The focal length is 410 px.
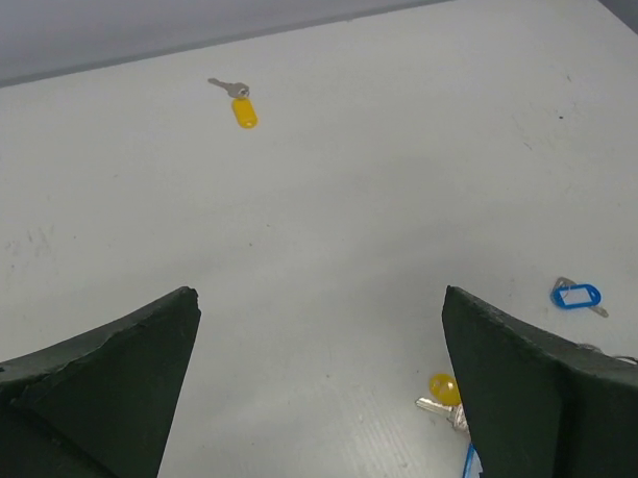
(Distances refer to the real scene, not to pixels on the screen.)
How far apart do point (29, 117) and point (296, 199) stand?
32.7 centimetres

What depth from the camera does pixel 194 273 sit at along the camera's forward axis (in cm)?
38.3

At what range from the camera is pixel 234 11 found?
0.541 meters

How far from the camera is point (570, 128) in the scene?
49.9cm

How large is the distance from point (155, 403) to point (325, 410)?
244mm

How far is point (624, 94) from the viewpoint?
1.753 feet

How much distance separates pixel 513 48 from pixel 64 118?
590mm

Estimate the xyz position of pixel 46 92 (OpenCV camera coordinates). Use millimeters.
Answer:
(-326, -176, 488)

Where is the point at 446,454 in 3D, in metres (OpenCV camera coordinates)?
(0.101, 0.171, 0.317)

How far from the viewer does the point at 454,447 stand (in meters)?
0.320

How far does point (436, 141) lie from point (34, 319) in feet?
1.463

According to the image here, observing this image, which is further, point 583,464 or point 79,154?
point 79,154

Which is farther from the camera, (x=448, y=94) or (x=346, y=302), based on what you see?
(x=448, y=94)

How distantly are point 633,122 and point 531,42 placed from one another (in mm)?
178

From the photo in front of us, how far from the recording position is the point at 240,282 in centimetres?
38.1

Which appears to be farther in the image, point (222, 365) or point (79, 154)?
point (79, 154)

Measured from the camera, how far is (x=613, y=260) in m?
0.410

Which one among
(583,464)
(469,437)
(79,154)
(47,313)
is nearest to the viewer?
(583,464)

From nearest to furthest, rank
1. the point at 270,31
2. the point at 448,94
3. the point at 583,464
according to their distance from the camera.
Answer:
the point at 583,464 → the point at 448,94 → the point at 270,31

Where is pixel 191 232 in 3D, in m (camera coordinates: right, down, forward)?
(-0.126, -0.006, 0.404)

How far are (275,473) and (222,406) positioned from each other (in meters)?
0.066

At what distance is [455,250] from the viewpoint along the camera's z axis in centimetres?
40.8

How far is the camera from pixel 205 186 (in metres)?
0.431
